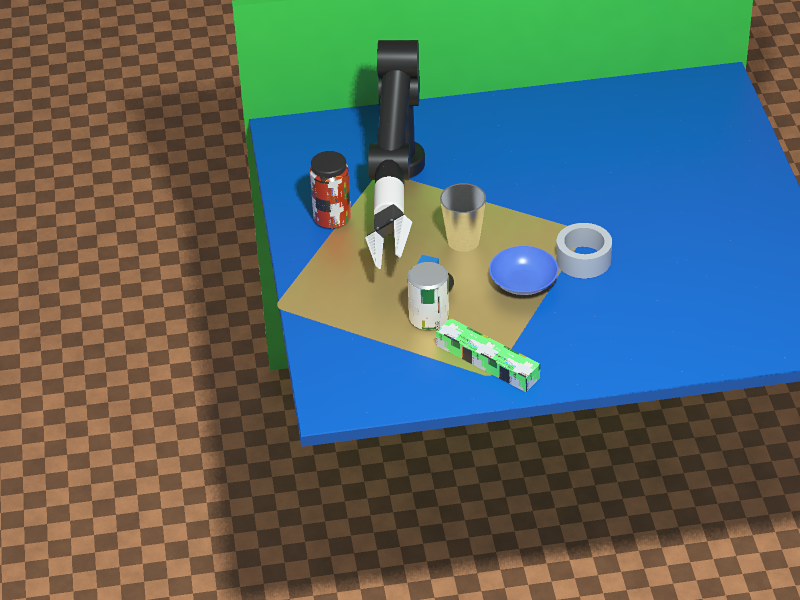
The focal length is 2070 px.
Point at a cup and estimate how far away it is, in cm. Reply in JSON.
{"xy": [463, 215], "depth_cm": 389.2}
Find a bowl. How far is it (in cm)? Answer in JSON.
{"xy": [523, 270], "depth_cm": 392.0}
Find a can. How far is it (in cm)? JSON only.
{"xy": [428, 295], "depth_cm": 374.9}
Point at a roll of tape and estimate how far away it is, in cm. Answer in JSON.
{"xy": [584, 261], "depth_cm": 387.6}
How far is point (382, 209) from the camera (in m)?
3.900
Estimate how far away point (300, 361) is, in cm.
376.5
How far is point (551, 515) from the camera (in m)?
4.447
